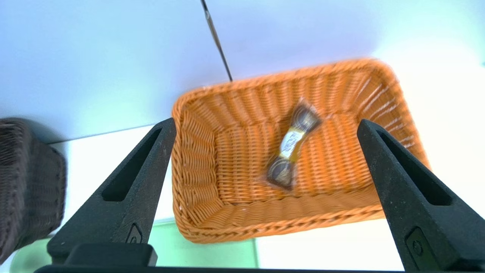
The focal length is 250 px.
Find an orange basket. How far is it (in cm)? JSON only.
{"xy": [233, 115], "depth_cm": 37.5}
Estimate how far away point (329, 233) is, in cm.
33.9
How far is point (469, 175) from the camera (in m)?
0.34
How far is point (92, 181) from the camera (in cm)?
41.4
